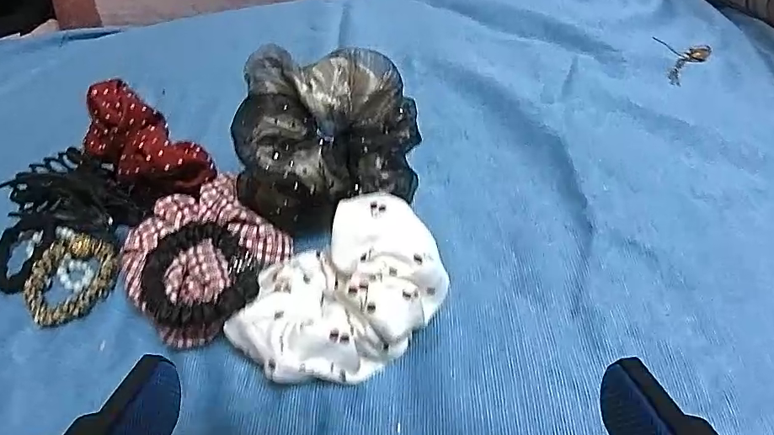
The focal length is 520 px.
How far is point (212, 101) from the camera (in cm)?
38.3
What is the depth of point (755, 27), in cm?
40.7
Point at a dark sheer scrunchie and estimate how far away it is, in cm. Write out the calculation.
Position in the image: (322, 134)
Endpoints: (232, 138), (419, 143)
Apparent size = sqrt((419 - 232)^2 + (143 - 138)^2) = 187 px
Physical size: about 9.0 cm
Distance from the camera = focal length * physical size / apparent size = 520 * 9.0 / 187 = 25.0 cm
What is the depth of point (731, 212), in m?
0.25
